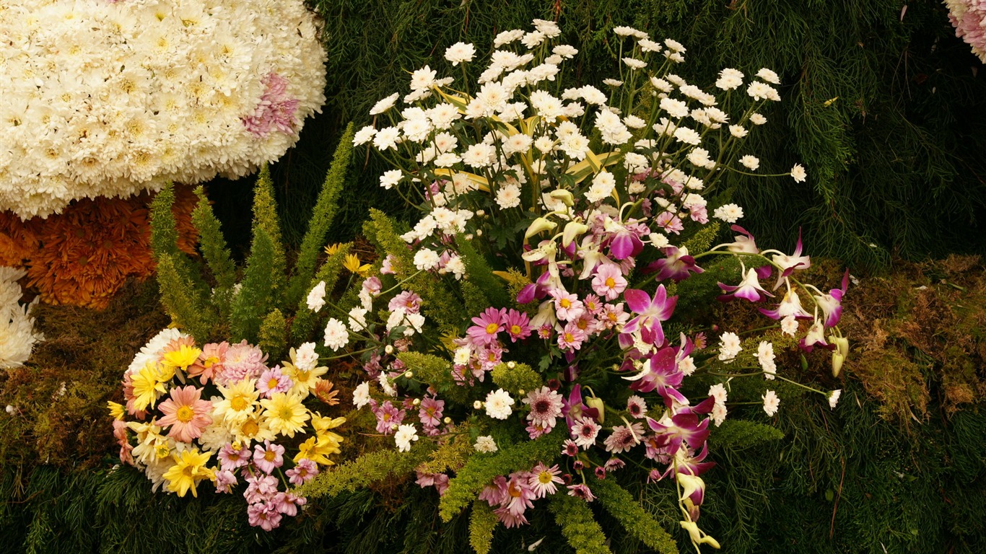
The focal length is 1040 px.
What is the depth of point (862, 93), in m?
1.444
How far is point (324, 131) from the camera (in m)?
1.598
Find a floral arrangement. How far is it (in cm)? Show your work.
Pixel: (569, 284)
Opposite edges: (522, 524), (616, 27)
Size in the image = √((616 - 522)² + (524 - 27)²) = 506 px
True size ≈ 55.5 cm
Depth = focal length × true size / size in the image = 1040 × 55.5 / 506 = 114.1 cm
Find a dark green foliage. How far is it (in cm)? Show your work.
Pixel: (321, 218)
Opposite edges: (292, 303), (351, 123)
Size in the image = √((351 - 292)² + (303 - 123)²) = 189 px
True size ≈ 24.3 cm
Depth = focal length × true size / size in the image = 1040 × 24.3 / 189 = 133.7 cm
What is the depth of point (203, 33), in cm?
132.3
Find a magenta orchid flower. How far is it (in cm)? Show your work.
Pixel: (673, 264)
Opposite edges: (644, 268), (703, 269)
Size in the image = √((703 - 644)² + (269 - 268)²) = 59 px
True size ≈ 6.4 cm
Depth = focal length × true size / size in the image = 1040 × 6.4 / 59 = 112.8 cm
